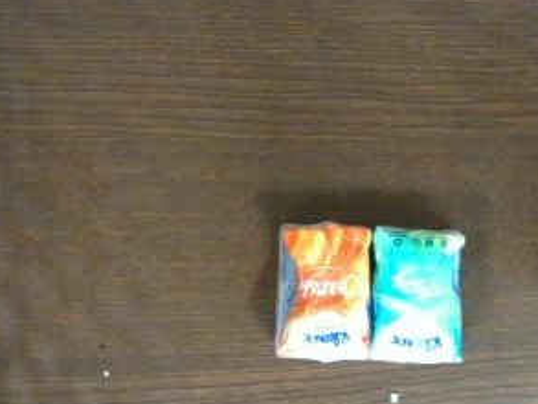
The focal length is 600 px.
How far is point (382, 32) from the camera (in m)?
0.351
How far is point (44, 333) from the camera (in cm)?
35.2
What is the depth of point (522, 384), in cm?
36.4
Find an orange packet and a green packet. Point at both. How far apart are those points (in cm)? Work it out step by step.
Orange packet: at (324, 265), depth: about 32.7 cm
Green packet: at (417, 254), depth: about 32.5 cm
Difference across the image: about 5.1 cm
Depth difference = 32.7 - 32.5 = 0.2 cm
Total distance = sqrt(difference across the image^2 + depth difference^2) = sqrt(5.1^2 + 0.2^2) = 5.1 cm
